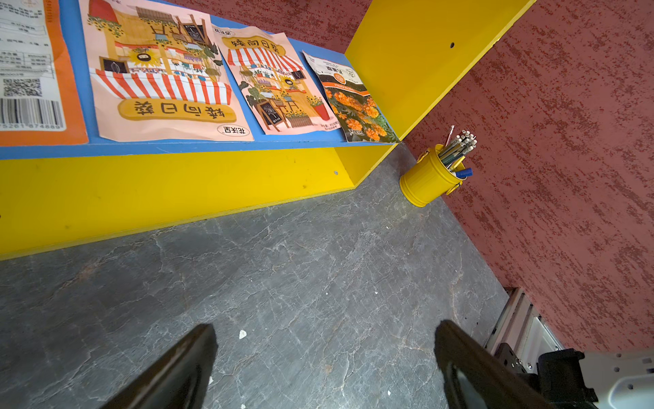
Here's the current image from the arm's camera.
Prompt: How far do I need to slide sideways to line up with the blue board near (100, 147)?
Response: left by 15.6 cm

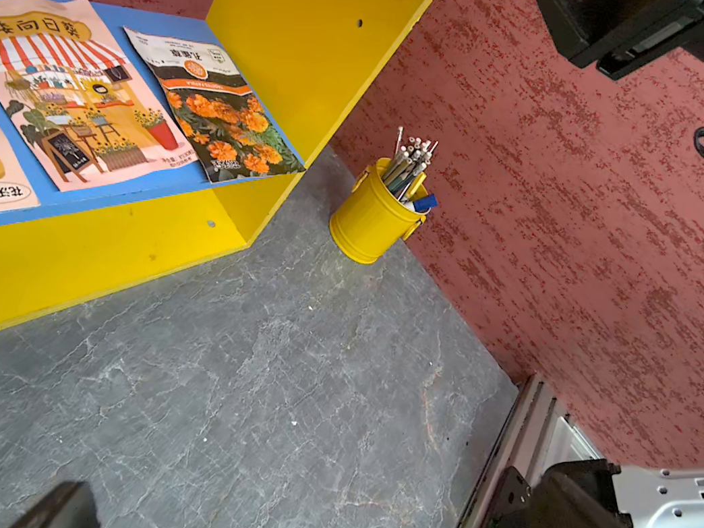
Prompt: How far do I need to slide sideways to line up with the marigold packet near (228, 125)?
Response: left by 7.5 cm

